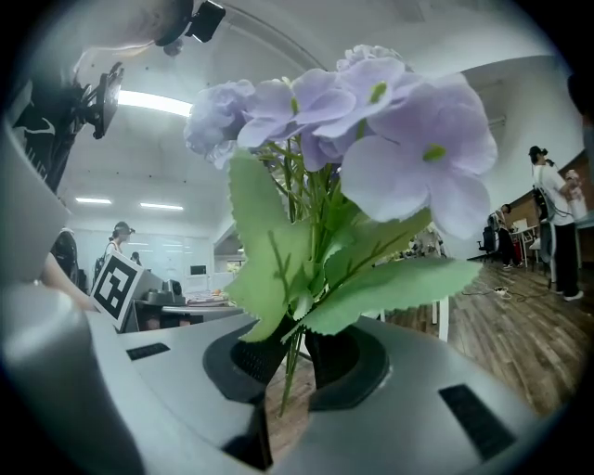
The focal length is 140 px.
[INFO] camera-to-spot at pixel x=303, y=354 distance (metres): 1.25
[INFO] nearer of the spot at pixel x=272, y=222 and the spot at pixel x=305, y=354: spot at pixel x=272, y=222
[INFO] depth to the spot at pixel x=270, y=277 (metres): 0.07
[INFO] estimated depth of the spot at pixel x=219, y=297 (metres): 1.32
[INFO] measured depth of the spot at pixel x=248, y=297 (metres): 0.07
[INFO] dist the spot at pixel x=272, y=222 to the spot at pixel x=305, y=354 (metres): 1.73
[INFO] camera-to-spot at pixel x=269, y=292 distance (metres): 0.07
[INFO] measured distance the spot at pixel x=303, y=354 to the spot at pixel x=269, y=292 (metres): 1.72
